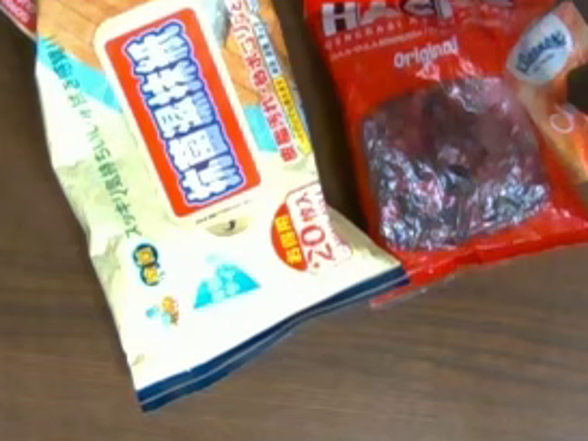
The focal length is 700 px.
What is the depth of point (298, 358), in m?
0.350
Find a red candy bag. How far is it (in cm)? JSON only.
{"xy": [418, 20], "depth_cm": 32.1}
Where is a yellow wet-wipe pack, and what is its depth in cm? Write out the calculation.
Pixel: (227, 257)
Opposite edges: (62, 185), (293, 84)
Size in pixels = √((293 - 62)² + (185 - 84)²) = 252 px
True size ≈ 11.3 cm
Depth = focal length · true size / size in pixels = 700 · 11.3 / 252 = 31.4 cm
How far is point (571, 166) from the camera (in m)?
0.337
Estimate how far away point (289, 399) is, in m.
0.349
